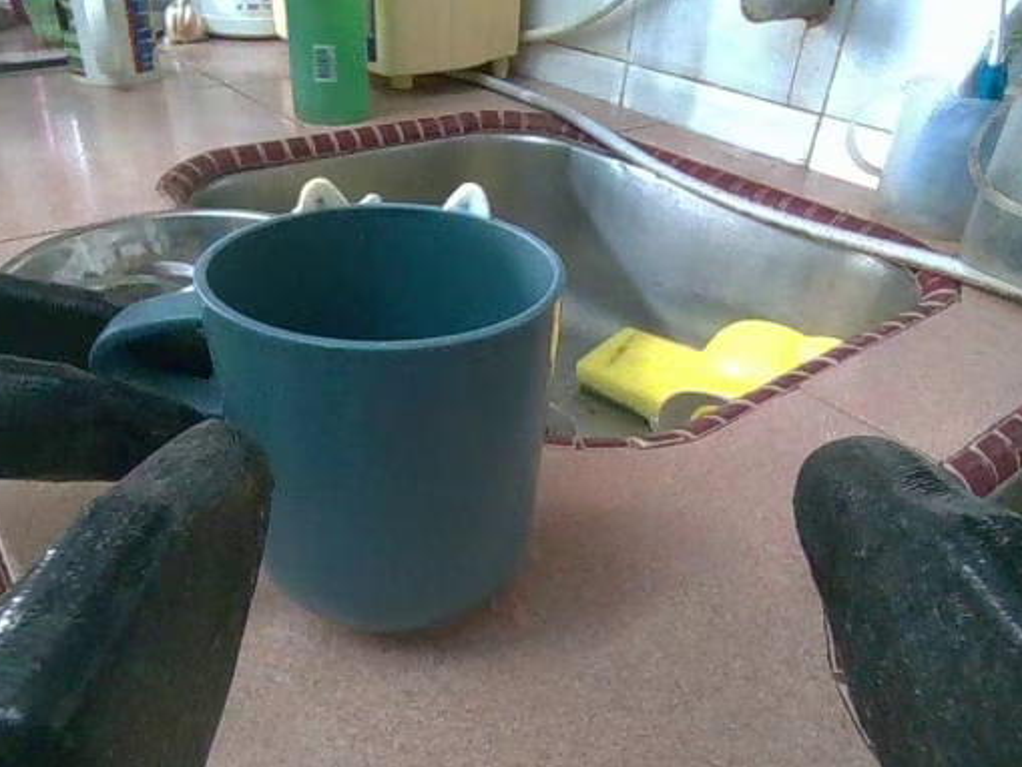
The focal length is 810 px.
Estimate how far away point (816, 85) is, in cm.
57.0
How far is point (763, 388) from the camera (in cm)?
33.6
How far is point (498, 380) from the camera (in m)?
0.172
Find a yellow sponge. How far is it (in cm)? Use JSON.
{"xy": [639, 370], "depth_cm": 59.1}
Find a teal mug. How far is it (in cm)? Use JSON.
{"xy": [382, 306], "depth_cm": 23.3}
